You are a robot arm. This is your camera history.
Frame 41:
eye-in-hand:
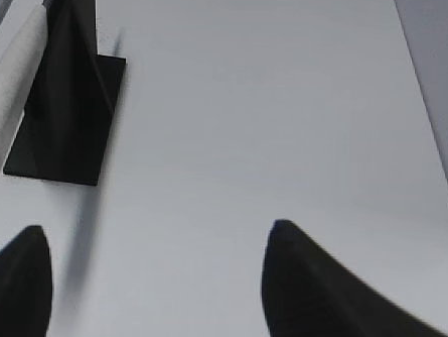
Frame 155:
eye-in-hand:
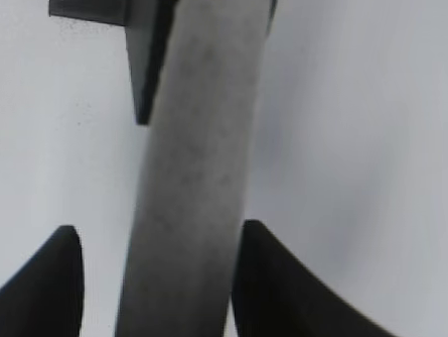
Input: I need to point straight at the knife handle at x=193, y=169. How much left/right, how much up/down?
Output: Move the gripper 0.5 centimeters to the right and 3.9 centimeters up.
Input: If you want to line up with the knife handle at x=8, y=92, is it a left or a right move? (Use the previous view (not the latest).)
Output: Left, as far as I can tell.
